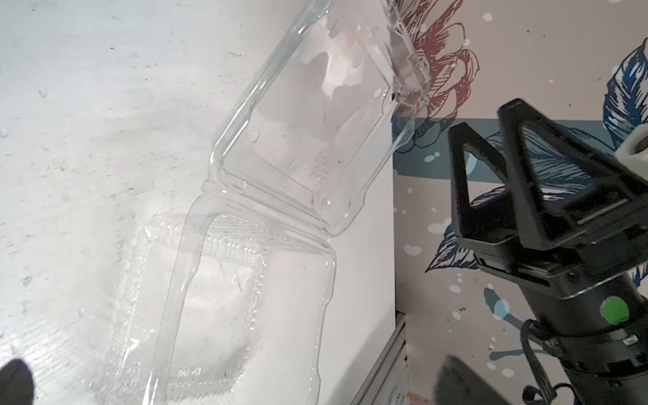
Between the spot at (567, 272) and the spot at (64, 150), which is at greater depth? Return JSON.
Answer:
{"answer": "spot at (567, 272)"}
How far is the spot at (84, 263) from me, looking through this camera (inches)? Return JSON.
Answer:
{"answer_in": 7.6}
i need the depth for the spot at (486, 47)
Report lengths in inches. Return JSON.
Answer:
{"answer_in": 23.7}
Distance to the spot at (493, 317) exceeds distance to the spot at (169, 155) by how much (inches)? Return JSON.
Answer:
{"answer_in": 17.9}
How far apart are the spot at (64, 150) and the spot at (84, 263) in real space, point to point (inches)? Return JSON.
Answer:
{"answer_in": 2.2}
